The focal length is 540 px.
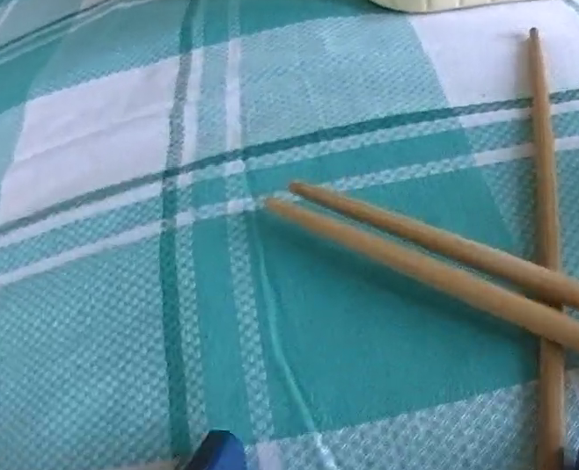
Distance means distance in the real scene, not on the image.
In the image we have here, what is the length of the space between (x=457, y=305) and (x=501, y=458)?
41mm

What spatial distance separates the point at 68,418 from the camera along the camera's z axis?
0.138m

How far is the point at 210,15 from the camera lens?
0.815 feet

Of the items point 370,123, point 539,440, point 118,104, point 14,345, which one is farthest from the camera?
point 118,104

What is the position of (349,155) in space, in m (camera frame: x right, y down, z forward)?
(0.019, -0.025, 0.172)

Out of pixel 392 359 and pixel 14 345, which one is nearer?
pixel 392 359

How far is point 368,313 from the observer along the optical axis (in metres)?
0.137

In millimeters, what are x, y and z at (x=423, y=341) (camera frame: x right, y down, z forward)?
(33, 26, 129)

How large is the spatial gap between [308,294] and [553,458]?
7.5cm

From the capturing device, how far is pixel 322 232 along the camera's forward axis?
0.153 metres

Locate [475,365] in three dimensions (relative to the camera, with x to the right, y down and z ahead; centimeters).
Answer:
(4.4, 3.1, 12.3)

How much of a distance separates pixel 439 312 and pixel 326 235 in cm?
3.9

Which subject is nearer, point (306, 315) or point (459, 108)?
point (306, 315)

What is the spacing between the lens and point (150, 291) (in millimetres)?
156

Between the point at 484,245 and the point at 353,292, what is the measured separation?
3.7cm

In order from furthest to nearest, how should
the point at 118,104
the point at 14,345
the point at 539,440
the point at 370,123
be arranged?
the point at 118,104 → the point at 370,123 → the point at 14,345 → the point at 539,440

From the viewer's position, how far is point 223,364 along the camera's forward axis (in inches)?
5.40

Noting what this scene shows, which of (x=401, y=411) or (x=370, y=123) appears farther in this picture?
(x=370, y=123)

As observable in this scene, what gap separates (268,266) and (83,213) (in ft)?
0.250

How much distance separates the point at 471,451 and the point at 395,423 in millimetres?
19

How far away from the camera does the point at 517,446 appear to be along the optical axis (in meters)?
0.109

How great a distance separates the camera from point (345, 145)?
175 millimetres

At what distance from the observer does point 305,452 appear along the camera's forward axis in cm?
11.9
